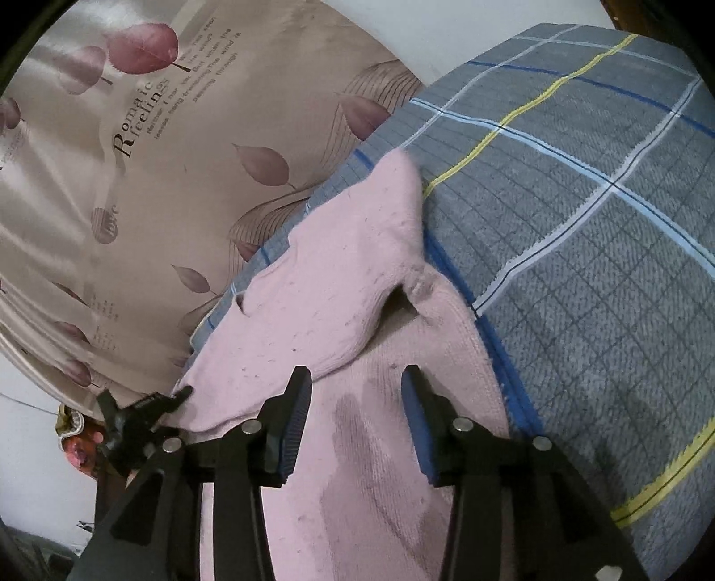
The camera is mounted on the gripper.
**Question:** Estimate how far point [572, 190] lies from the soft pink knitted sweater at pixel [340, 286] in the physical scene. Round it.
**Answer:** Roughly 6 inches.

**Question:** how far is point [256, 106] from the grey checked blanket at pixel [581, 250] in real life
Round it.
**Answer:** Straight line: 14 inches.

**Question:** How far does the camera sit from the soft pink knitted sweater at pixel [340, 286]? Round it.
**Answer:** 8 inches or so.

